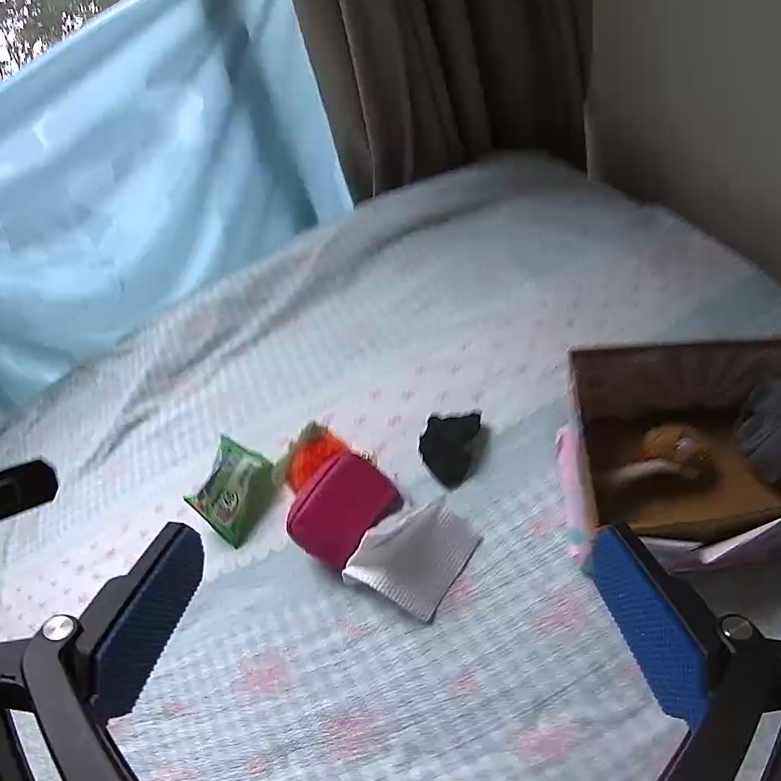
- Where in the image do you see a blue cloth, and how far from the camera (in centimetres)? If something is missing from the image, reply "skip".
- (79, 186), 72 cm
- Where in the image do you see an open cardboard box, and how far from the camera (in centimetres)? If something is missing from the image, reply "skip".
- (760, 528), 24 cm
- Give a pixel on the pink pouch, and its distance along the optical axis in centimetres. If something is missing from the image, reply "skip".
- (340, 506), 40 cm
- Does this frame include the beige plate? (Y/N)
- N
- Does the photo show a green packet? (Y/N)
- Y
